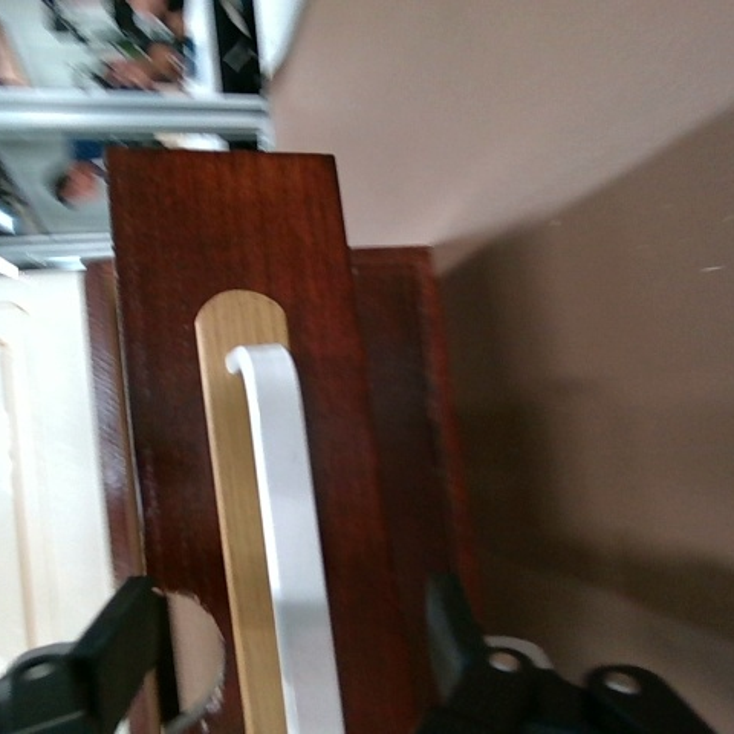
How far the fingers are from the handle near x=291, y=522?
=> 1.4 centimeters
